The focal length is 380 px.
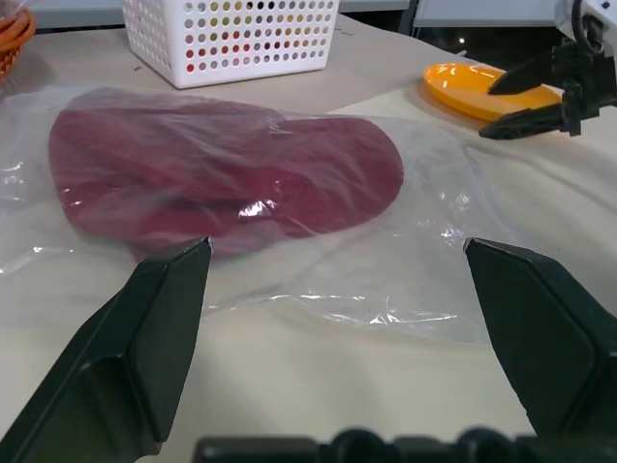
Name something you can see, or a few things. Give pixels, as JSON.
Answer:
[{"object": "clear crinkly plastic bag", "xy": [425, 281]}]

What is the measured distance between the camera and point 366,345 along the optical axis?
19.6 cm

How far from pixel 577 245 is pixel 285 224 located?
223 mm

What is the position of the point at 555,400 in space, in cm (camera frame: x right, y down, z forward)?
(4.5, 3.1, 6.8)

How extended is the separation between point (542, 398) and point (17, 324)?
0.694ft

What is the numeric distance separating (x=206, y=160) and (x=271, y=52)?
292 millimetres

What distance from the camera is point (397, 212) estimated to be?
0.940 feet

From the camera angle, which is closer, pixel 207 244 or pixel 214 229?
pixel 207 244

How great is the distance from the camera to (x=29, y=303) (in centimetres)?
18.6

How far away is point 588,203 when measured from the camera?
1.105 ft

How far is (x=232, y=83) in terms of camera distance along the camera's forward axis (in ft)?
1.479

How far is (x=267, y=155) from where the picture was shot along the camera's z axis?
25.0 centimetres

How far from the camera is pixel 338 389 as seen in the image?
0.176m

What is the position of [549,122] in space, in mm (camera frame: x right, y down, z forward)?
(227, -103, 355)

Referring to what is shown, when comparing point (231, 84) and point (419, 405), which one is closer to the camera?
point (419, 405)

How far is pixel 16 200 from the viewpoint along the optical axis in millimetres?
238

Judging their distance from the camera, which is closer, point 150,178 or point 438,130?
point 150,178

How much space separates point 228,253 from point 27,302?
103 mm
